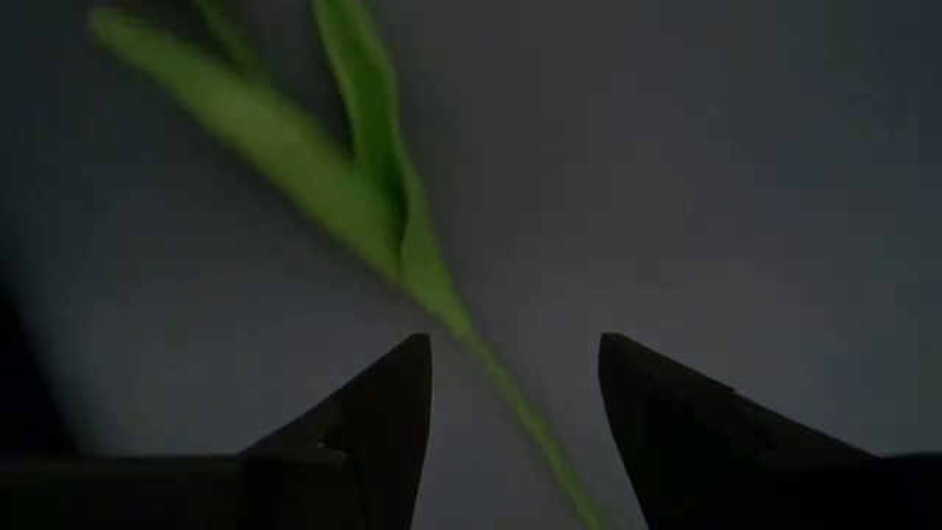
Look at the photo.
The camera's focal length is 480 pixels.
Q: A point further along the ray from the stem at (x=537, y=427) past the leaves at (x=339, y=177) lies on which side of the leaves at (x=339, y=177), left or right?
A: Left.
Q: From the camera's view, which of the two is not the rightmost: the stem at (x=537, y=427) or the leaves at (x=339, y=177)?
A: The leaves.
